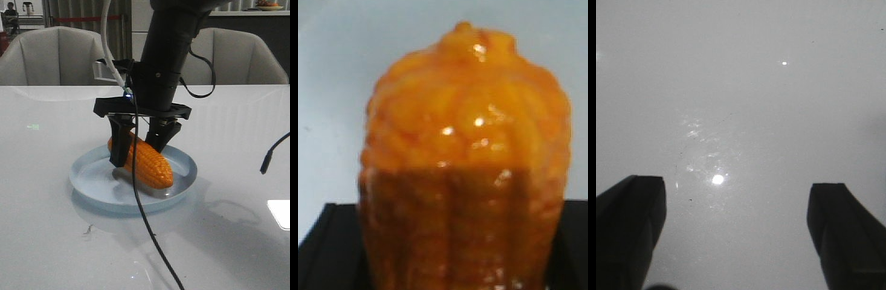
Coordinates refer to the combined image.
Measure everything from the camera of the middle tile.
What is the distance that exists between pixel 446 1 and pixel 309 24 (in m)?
0.045

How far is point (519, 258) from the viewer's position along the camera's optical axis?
0.298 feet

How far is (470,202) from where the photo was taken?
84 millimetres

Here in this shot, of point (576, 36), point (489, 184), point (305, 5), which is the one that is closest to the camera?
point (489, 184)

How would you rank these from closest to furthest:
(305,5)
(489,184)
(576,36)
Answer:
(489,184), (576,36), (305,5)

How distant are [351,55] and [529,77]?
72 millimetres

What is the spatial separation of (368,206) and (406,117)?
0.020m

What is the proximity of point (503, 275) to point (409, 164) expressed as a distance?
2.8 cm

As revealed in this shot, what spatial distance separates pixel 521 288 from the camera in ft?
0.306

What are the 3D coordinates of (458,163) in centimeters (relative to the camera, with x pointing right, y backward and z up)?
(0.3, -8.2, -0.3)

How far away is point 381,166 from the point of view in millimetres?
87

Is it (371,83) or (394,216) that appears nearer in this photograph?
(394,216)

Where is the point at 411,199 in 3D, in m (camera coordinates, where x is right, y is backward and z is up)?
(-0.006, -0.085, -0.010)

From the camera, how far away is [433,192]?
0.084 metres

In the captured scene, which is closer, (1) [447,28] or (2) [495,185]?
(2) [495,185]

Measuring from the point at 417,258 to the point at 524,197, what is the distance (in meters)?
0.023

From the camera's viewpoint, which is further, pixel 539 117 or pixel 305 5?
pixel 305 5

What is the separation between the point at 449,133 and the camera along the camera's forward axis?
0.082m

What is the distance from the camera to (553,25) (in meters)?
0.125

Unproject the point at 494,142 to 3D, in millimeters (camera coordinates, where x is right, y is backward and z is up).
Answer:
(9, -83, 0)

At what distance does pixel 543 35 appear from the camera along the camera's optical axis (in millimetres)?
127

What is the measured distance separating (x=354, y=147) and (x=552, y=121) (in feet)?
0.268

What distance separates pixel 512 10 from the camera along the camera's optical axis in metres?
0.127
